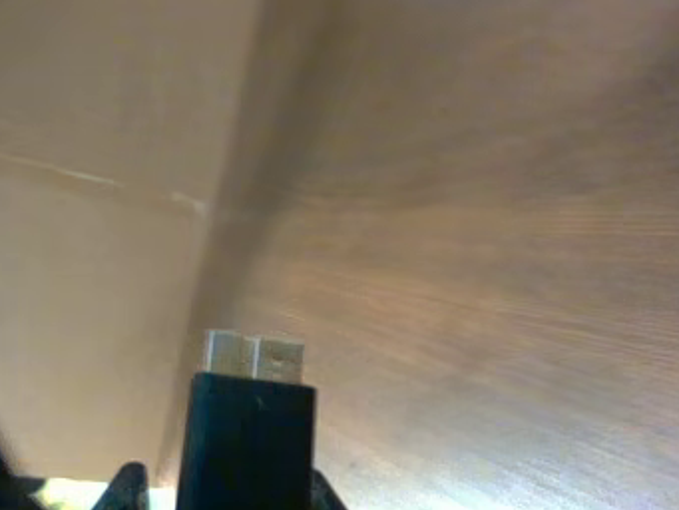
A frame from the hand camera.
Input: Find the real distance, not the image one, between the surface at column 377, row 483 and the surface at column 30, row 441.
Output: 61.2 cm
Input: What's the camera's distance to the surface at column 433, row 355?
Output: 39.0 cm
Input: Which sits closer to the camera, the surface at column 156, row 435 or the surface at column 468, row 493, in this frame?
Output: The surface at column 468, row 493
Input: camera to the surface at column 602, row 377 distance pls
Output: 28.7 cm
